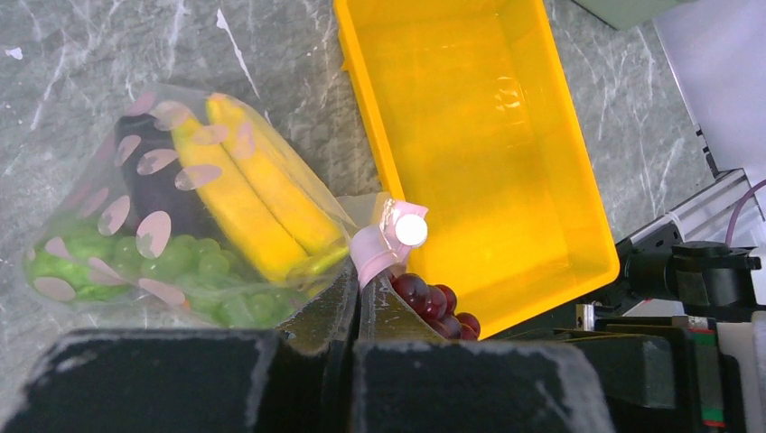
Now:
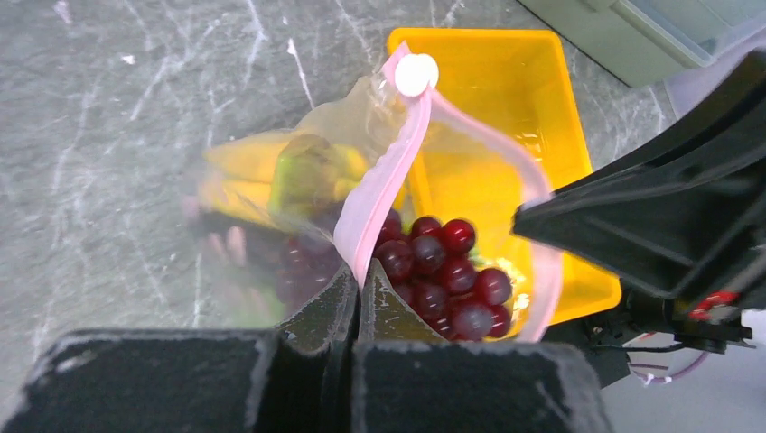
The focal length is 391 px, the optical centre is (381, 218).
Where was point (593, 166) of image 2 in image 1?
[581, 124]
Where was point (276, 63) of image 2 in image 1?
[205, 41]
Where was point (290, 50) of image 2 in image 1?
[220, 24]
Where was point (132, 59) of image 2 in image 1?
[20, 53]
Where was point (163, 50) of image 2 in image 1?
[60, 38]
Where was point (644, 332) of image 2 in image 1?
[643, 299]
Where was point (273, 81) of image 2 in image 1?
[203, 64]
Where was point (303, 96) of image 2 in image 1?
[243, 79]
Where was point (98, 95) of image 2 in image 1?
out of view
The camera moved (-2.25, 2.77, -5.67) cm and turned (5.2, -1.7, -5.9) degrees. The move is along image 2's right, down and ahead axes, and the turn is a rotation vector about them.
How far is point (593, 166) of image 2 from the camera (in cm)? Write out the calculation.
In image 1: (581, 124)
Lens distortion: small
Corrected for the turn = (581, 124) rotated by (-5.2, 1.7, 5.9) degrees = (600, 181)
Shift in y = 181 − 166 = 15 px
Pixels from centre = 181 − 218 = -37 px
Depth = (focal length × move down − pixels from centre × move ahead) / shift = (391 × 2.77 − (-37) × (-5.67)) / 15 = (1083.07 − 209.79) / 15 = 873.28 / 15 = 58.2 cm
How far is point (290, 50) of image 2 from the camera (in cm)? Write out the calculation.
In image 1: (220, 24)
Lens distortion: small
Corrected for the turn = (220, 24) rotated by (-5.2, 1.7, 5.9) degrees = (257, 54)
Shift in x = 257 − 290 = -33 px
Pixels from centre = 257 − 381 = -124 px
Depth = (focal length × move right − pixels from centre × move ahead) / shift = (391 × (-2.25) − (-124) × (-5.67)) / (-33) = (-879.75 − 703.08) / (-33) = -1582.83 / (-33) = 48.0 cm
